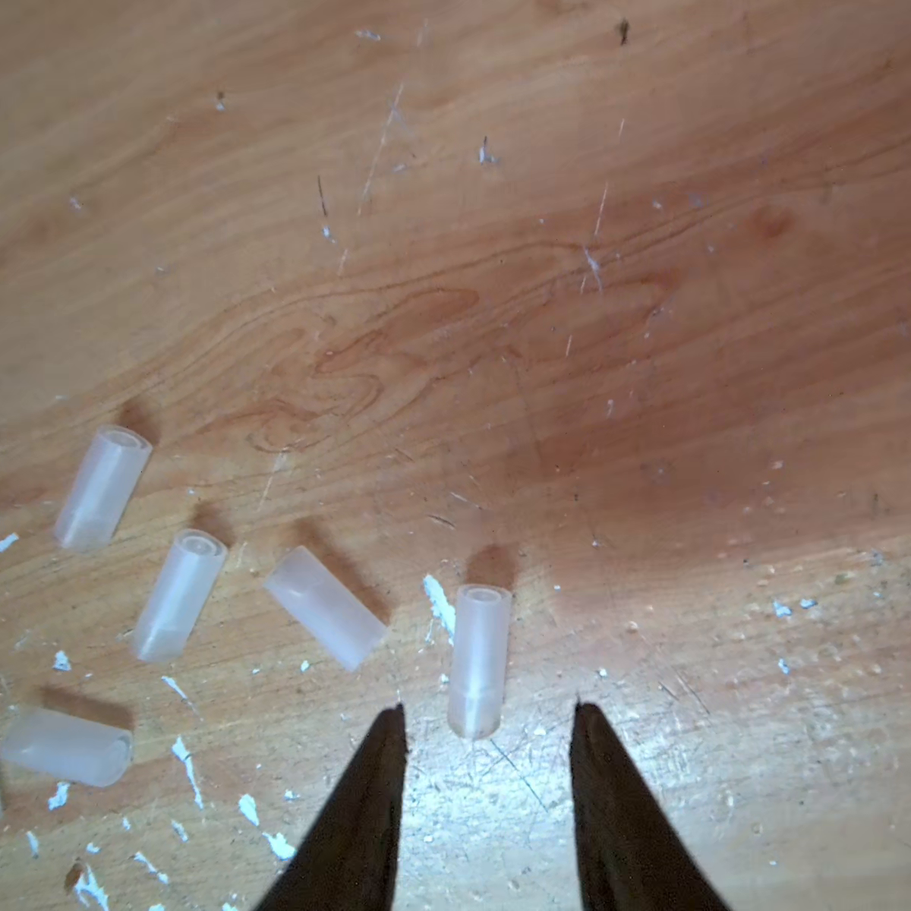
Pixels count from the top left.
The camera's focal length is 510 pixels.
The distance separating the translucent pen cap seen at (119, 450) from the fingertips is 14 cm.
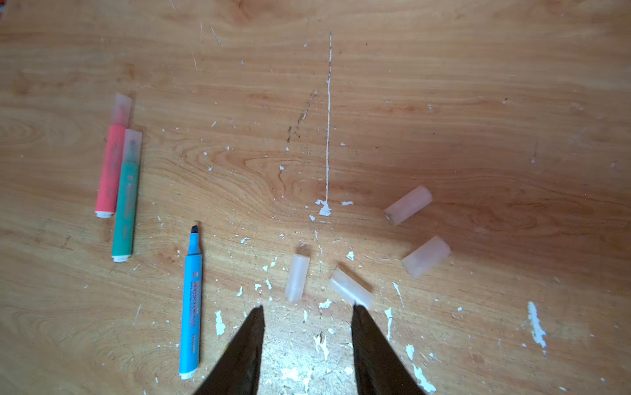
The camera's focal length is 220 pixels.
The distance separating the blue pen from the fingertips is 17 cm.
